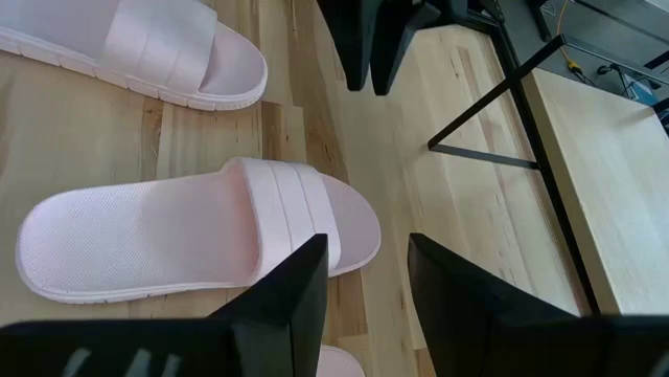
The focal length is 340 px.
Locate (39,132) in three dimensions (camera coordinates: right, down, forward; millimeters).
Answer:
(-229, -44, 253)

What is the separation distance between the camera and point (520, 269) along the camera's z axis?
401mm

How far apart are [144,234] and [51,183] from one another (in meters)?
0.083

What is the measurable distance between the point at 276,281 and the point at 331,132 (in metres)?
0.307

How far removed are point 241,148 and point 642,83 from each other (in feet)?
12.544

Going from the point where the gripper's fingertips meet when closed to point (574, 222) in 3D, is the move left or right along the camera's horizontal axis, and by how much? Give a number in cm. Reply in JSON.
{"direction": "right", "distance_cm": 16.4}

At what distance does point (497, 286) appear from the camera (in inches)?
2.75

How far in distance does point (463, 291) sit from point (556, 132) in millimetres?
261

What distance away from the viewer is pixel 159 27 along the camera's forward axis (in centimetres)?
26.2

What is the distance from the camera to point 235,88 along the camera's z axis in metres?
0.311

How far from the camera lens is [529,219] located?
445 mm

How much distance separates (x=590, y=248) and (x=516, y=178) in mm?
247

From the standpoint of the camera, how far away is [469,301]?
0.066m

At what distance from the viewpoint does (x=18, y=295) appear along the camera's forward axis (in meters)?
0.212

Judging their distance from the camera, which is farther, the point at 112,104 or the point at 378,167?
the point at 378,167

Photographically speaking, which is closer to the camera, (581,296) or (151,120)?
(151,120)

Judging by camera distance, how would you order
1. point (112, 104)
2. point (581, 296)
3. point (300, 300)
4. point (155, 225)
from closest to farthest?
point (300, 300), point (155, 225), point (112, 104), point (581, 296)

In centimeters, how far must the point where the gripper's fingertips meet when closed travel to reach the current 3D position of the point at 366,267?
21.8

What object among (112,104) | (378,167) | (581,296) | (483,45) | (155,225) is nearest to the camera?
(155,225)

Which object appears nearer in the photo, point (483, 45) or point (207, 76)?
point (207, 76)

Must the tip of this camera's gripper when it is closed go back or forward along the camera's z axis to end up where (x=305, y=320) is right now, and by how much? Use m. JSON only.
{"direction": "back", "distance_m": 0.041}

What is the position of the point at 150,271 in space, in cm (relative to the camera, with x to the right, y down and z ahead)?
(-12.7, 5.4, 22.4)

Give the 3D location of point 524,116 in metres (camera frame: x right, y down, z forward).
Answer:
(0.292, -0.117, 0.535)

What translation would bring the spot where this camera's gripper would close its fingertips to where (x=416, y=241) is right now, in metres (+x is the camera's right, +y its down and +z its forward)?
(0.012, -0.003, -0.010)

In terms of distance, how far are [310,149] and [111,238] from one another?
0.623 feet

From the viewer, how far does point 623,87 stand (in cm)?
287.9

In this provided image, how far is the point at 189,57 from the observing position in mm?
272
